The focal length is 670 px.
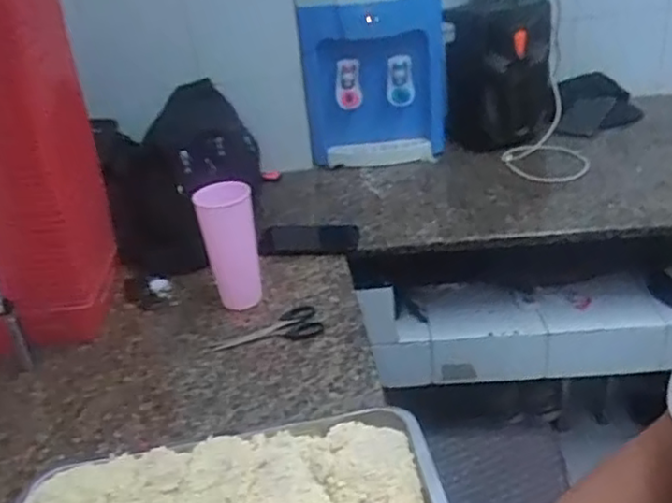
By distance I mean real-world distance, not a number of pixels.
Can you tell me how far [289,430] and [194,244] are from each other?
0.509 m

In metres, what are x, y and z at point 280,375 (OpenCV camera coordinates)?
(-0.068, 0.152, 0.824)

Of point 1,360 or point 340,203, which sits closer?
point 1,360

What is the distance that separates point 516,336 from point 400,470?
624mm

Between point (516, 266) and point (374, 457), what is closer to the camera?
point (374, 457)

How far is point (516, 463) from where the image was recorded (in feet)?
3.431

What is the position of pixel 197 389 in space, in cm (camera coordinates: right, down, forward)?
(-16.8, 16.8, 81.6)

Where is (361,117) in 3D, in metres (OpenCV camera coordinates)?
(0.050, -0.261, 1.300)

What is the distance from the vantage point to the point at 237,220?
908 millimetres

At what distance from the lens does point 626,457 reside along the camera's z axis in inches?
15.08

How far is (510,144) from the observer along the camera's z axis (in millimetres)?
1347

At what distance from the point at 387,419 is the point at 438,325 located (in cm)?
54.2

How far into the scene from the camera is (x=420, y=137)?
133.0 cm

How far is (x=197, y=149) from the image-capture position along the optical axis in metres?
1.040

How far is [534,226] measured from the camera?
1067mm

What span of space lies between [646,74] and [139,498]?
4.296ft

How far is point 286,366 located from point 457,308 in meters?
0.475

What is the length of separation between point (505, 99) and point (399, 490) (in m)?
0.900

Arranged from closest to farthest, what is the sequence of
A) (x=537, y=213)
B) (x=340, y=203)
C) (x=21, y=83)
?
1. (x=21, y=83)
2. (x=537, y=213)
3. (x=340, y=203)

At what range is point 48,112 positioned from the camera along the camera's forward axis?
0.825 meters

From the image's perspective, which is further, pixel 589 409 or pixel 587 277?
pixel 589 409

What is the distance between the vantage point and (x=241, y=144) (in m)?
1.118

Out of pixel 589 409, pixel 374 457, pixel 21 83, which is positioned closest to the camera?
pixel 374 457
